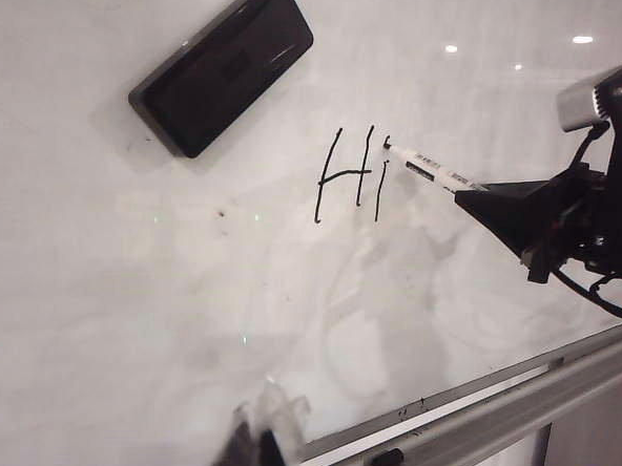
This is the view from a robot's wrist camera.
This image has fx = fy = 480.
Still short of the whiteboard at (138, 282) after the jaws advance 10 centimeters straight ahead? Yes
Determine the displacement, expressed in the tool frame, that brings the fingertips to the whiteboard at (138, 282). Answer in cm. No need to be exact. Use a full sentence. Using the gripper's own axes, the move from the fingertips to the whiteboard at (138, 282) is 10 centimeters to the left, 10 centimeters down and 21 centimeters forward.
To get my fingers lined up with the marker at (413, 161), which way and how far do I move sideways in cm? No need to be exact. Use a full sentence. The lateral offset of the marker at (413, 161) from the gripper fingertips is 11 centimeters to the right.
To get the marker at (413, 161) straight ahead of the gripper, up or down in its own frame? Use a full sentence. To aim directly at the marker at (413, 161), the end effector must shift, in its own frame, down.
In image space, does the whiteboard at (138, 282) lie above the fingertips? Yes.
